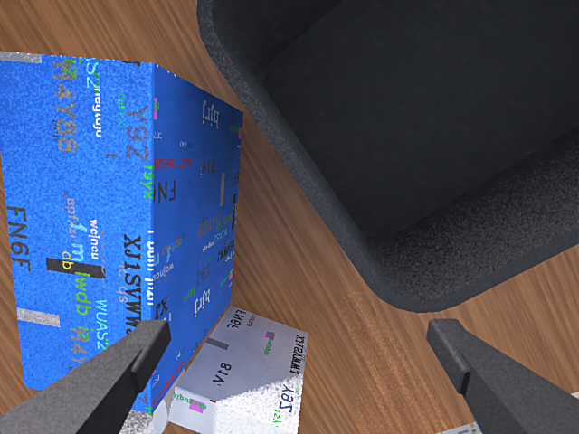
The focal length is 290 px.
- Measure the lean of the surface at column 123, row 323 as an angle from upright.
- 90°
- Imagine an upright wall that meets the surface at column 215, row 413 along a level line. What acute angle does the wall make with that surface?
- 90°
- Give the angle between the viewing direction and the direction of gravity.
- 14°
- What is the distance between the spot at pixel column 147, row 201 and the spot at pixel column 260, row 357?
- 7.6 inches
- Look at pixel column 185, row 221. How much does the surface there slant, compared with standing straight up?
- 0°
